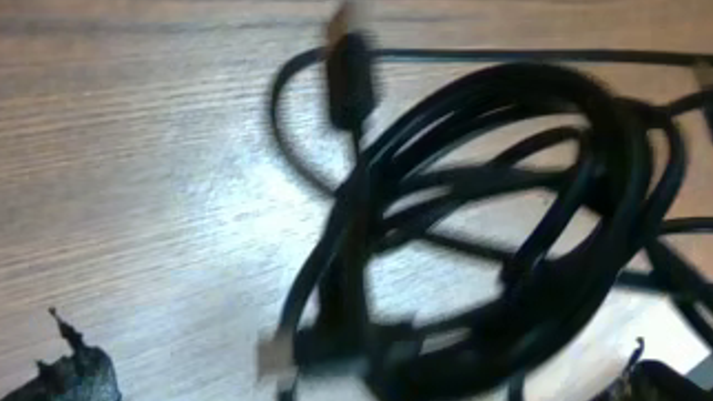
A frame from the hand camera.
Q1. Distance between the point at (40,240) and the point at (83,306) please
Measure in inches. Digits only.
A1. 1.2

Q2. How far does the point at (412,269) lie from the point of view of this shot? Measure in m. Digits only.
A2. 0.338

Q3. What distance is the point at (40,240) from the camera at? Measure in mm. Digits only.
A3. 214

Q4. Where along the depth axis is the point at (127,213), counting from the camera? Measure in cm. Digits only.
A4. 22.9

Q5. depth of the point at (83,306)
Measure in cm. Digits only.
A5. 23.3

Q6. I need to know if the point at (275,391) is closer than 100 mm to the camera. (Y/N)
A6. N

